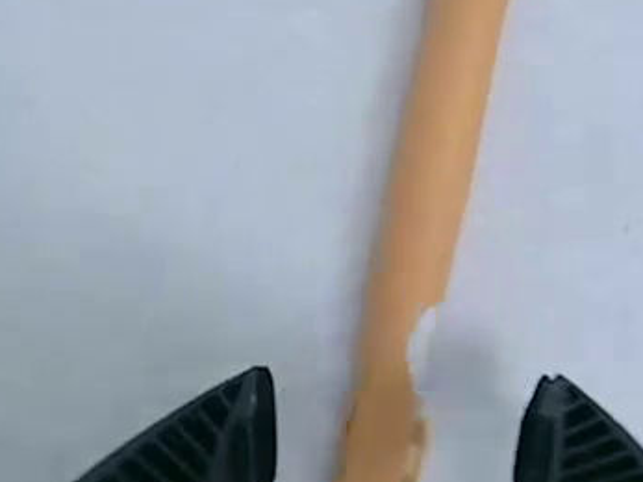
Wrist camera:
(1) depth of the orange pen at (438, 145)
[meters] Digits only.
Solution: 0.151
(2) What distance separates the orange pen at (438, 145) from the spot at (619, 132) in meters? Digits only.
Solution: 0.036
(3) Taking depth into account, what's the distance between the spot at (252, 190) and the spot at (356, 62) in meters? Digits only.
Solution: 0.030
